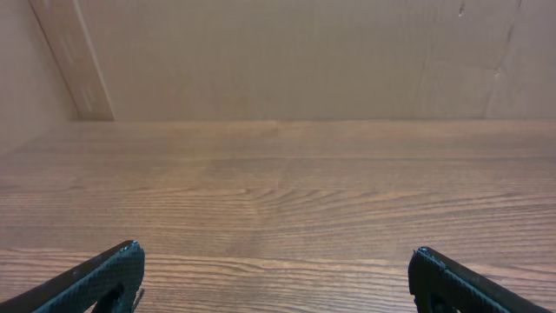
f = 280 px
viewer distance to the plain brown wall @ <287, 52> (mm) = 548
closest to lens, the surface at <286, 203> or the surface at <269, 12> = surface at <286, 203>
the surface at <335, 145> z distance from camera (mm) = 505
the surface at <35, 225> depth (mm) = 357
